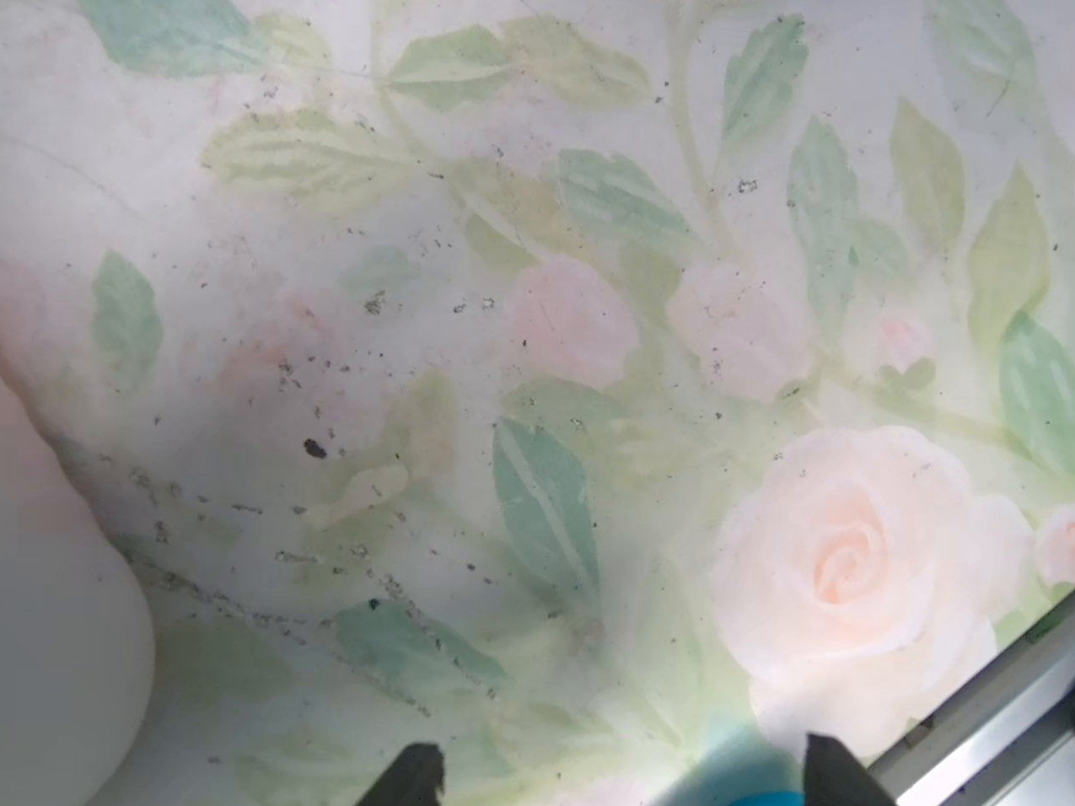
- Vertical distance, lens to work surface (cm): 16.1
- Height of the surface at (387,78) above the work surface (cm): 0.0
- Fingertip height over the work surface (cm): 6.3
